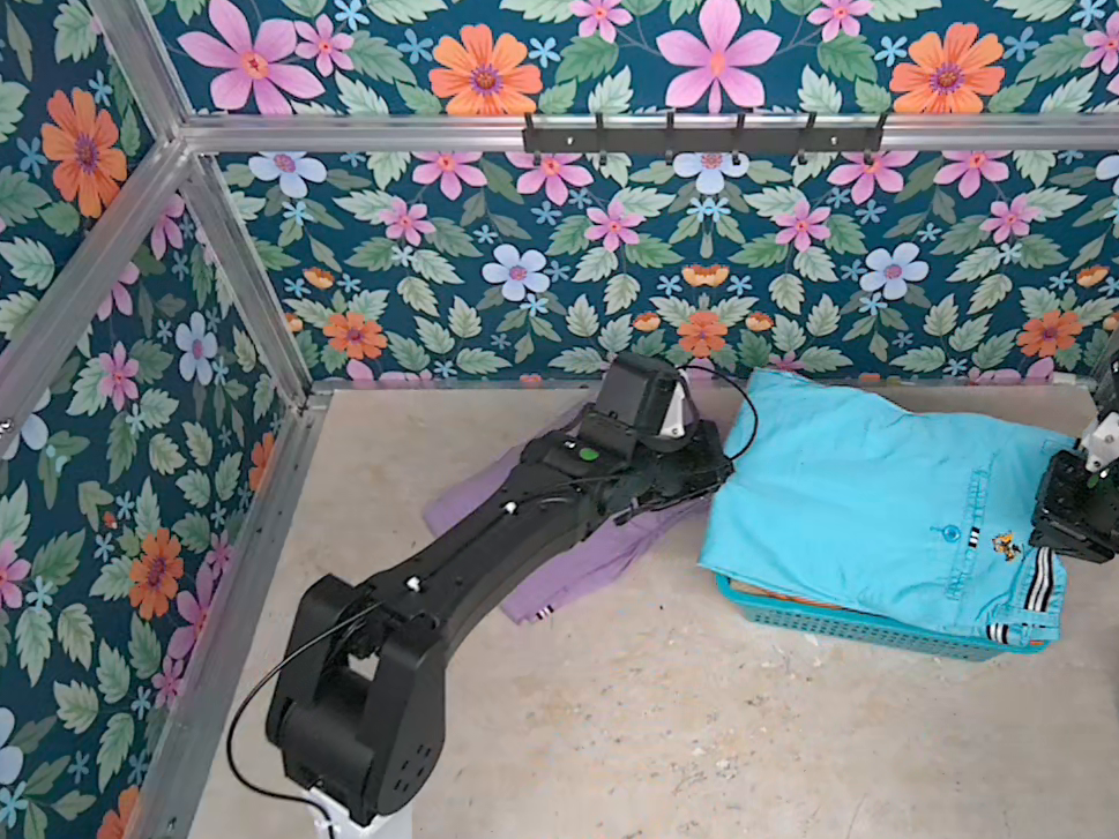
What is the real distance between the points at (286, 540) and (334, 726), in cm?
63.4
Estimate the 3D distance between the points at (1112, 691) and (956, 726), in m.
0.183
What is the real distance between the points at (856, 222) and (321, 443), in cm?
77.7
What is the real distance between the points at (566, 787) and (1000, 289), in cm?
84.5
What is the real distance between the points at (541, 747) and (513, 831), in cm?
8.8
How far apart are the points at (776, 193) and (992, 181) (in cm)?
26.0
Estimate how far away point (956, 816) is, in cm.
85.3
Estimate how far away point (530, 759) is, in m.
0.879
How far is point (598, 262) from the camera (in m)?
1.115
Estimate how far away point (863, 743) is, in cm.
90.1
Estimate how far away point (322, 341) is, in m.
1.209
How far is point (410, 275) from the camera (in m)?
1.124
